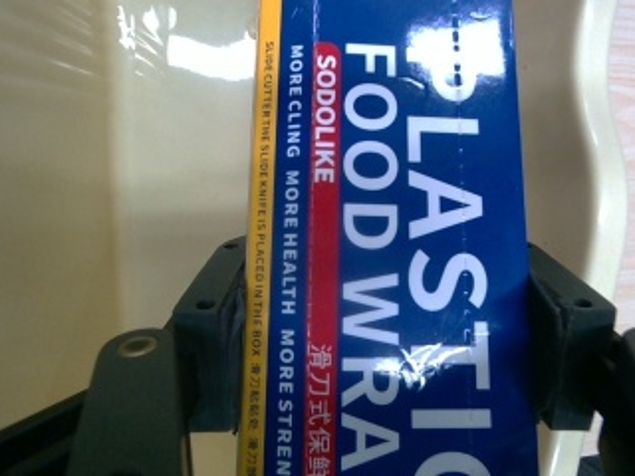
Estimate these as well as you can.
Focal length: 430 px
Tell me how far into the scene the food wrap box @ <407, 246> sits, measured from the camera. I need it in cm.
about 8.0 cm

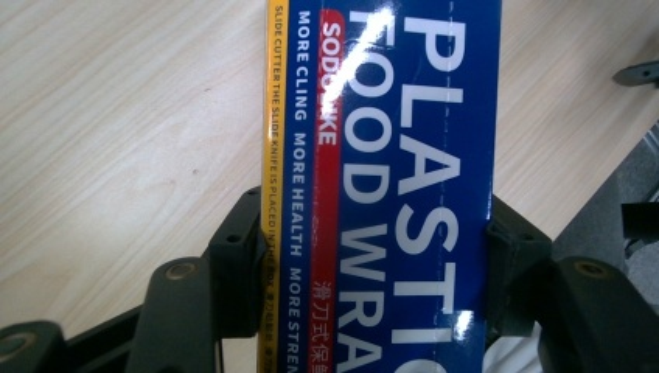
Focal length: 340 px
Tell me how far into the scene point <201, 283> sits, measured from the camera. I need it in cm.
about 6.3 cm

